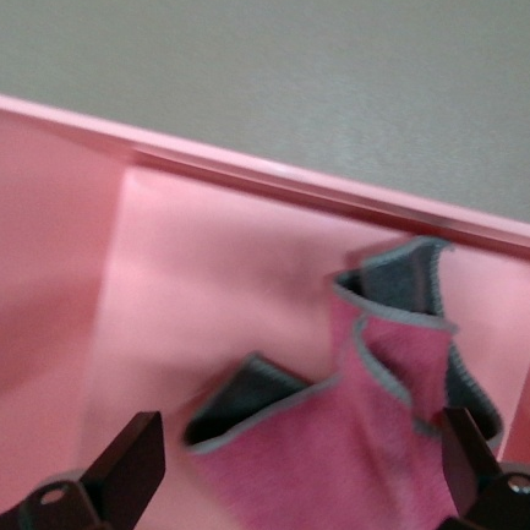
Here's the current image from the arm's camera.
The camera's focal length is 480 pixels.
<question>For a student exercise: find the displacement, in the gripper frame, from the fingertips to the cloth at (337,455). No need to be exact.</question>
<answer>Right 12 millimetres; down 44 millimetres; forward 48 millimetres</answer>
